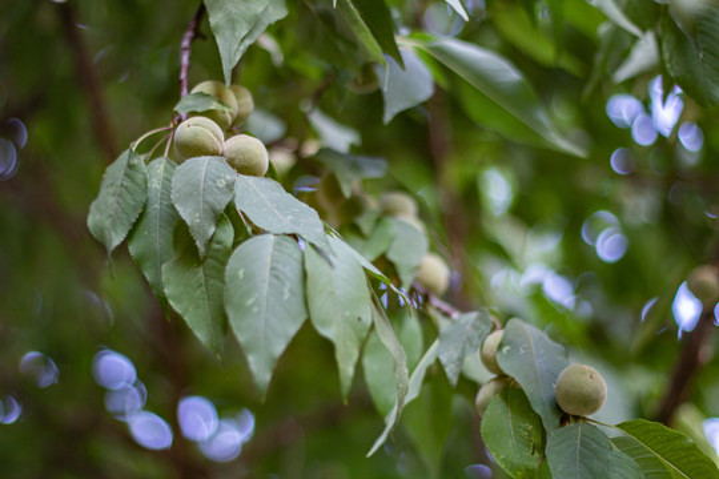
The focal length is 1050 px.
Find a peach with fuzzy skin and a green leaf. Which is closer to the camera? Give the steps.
Peach with fuzzy skin: at (581, 390), depth ≈ 43.1 cm
Green leaf: at (498, 89), depth ≈ 58.0 cm
Comparison: 43.1 < 58.0
Closer: peach with fuzzy skin
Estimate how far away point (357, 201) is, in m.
0.556
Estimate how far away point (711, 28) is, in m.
0.481
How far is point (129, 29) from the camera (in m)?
0.705
